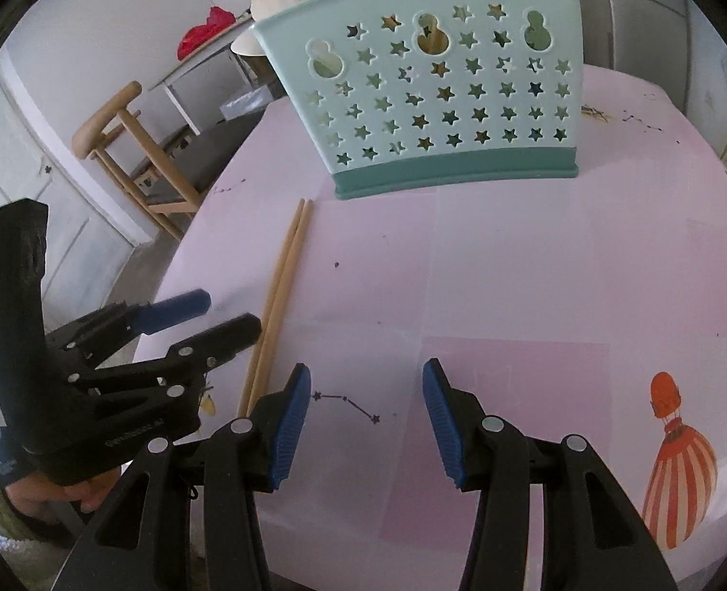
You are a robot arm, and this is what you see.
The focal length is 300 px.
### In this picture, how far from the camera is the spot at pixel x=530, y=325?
Approx. 12.3 centimeters

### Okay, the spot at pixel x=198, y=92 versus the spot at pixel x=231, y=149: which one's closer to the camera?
The spot at pixel x=231, y=149

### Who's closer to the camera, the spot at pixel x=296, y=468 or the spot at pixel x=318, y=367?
The spot at pixel x=296, y=468

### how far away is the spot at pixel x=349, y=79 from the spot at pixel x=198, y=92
Approx. 203.6 centimeters

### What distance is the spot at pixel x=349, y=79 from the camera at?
Approx. 13.4 centimeters

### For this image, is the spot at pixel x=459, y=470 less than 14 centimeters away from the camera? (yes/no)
Yes

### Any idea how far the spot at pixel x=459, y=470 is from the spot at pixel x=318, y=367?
Approx. 9.7 centimeters

